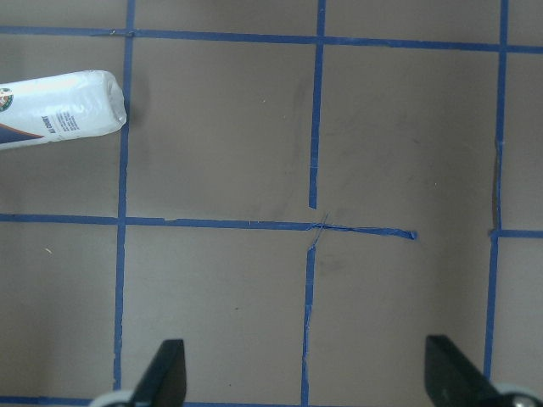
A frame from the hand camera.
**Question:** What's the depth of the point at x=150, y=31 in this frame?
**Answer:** 49.6 cm.

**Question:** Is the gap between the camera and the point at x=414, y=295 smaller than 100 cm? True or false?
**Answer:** true

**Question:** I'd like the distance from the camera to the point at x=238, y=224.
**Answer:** The depth is 50.6 cm.

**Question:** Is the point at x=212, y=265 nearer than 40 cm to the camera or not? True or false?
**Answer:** false

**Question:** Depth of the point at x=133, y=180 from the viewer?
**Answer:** The point at x=133, y=180 sits about 50.2 cm away.

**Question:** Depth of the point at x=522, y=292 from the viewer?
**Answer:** It's about 51.3 cm away.

